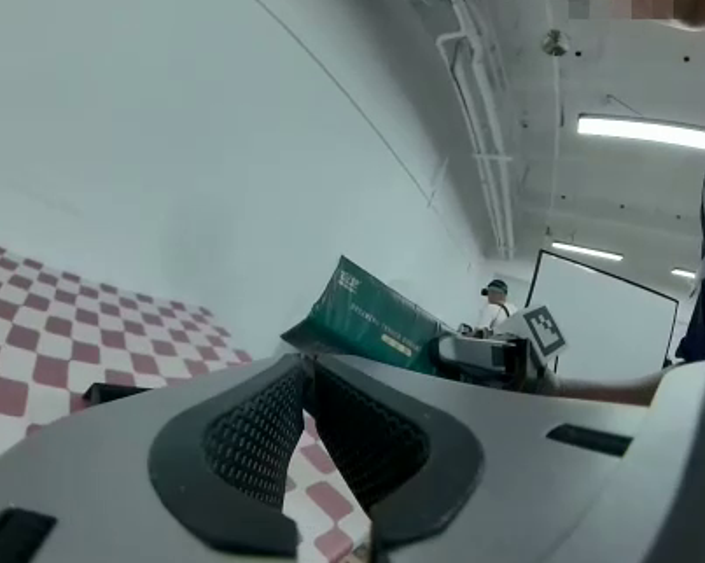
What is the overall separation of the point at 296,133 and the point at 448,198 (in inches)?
84.84

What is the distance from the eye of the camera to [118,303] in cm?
66.7

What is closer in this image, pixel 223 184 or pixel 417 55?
pixel 223 184

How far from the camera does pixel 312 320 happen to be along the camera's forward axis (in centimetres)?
20.4

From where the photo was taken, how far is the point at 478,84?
1.510m

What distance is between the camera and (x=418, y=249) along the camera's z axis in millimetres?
2554

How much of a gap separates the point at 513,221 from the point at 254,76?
456.9 cm

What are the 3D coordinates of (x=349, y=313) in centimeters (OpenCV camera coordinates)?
(-0.3, 2.6, 21.4)

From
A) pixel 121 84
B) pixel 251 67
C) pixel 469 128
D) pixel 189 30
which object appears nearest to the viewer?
pixel 121 84

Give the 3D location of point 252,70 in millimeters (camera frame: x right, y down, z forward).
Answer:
(-406, -888, 835)

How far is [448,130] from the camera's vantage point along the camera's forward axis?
242.2 centimetres

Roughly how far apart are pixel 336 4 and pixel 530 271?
5214 mm

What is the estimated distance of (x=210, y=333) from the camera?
34.51 inches

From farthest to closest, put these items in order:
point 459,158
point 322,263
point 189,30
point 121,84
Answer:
point 459,158 → point 322,263 → point 189,30 → point 121,84

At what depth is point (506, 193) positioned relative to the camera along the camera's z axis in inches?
109.47

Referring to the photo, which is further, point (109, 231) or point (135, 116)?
point (109, 231)

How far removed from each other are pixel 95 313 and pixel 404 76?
2295 mm

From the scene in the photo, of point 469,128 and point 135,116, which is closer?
point 135,116

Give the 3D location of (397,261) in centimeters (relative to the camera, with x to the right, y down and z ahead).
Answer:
(39.5, -16.7, 230.5)

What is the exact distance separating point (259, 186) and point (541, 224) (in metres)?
5.132

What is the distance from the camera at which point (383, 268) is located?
7.050 ft

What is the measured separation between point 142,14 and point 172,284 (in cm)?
105.7

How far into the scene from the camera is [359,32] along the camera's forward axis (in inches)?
46.00
